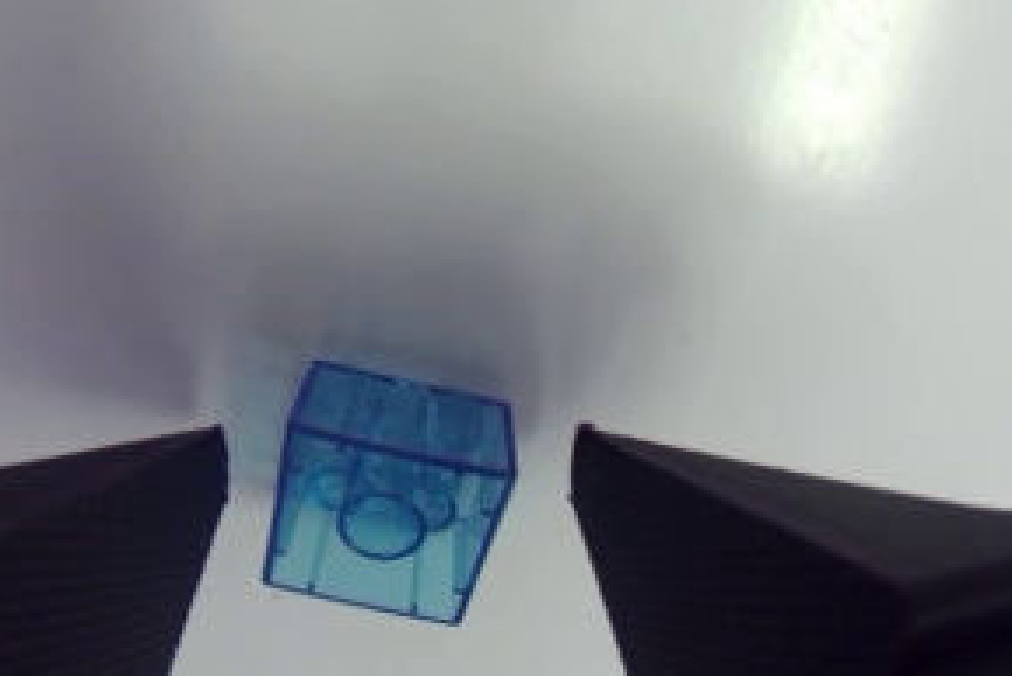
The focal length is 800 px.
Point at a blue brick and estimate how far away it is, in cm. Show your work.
Location: (386, 485)
Edges: (277, 470), (500, 518)
Size in the image = √((500 - 277)² + (518 - 470)²) = 228 px
Real size ≈ 3.2 cm
Depth = focal length × real size / size in the image = 800 × 3.2 / 228 = 11.2 cm
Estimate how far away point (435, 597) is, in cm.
10.9
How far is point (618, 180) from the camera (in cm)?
11.2
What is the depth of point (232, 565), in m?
0.142
